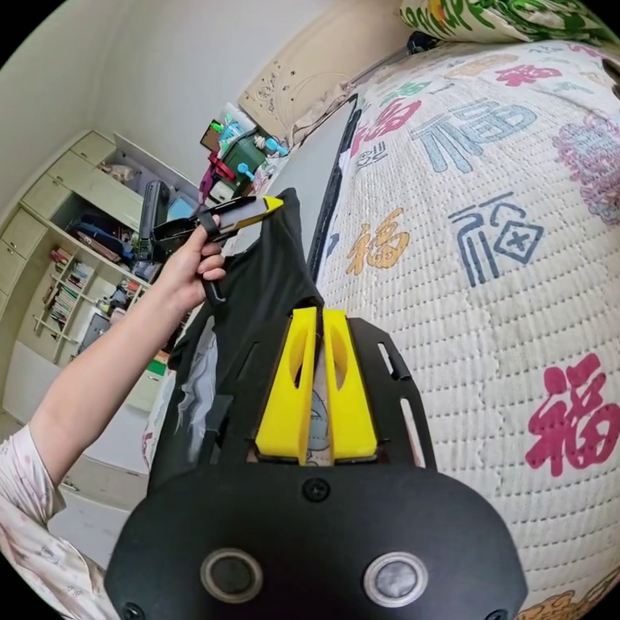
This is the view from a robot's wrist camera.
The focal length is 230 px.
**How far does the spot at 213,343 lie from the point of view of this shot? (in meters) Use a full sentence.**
Looking through the camera, the spot at 213,343 is about 0.435 meters away.

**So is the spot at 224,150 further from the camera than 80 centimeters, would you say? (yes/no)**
Yes.

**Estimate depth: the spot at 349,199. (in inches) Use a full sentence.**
The spot at 349,199 lies at roughly 13.0 inches from the camera.

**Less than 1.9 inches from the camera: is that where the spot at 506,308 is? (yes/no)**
No.

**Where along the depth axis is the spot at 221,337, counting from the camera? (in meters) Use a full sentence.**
From the viewpoint of this photo, the spot at 221,337 is 0.411 meters away.

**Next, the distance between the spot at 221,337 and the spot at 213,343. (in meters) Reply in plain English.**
Straight-line distance, the spot at 221,337 to the spot at 213,343: 0.040 meters.

